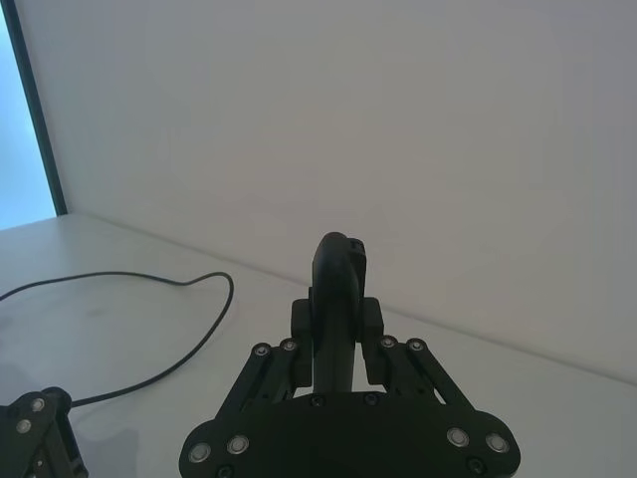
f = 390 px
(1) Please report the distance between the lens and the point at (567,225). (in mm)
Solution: 385 millimeters.
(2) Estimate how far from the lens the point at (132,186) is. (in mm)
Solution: 723 millimeters.
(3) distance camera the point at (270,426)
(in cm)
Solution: 10.5 centimeters.
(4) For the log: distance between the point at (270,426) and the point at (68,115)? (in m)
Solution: 0.846 meters.
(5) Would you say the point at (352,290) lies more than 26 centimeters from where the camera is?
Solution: No.
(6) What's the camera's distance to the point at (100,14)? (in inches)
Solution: 23.4 inches.
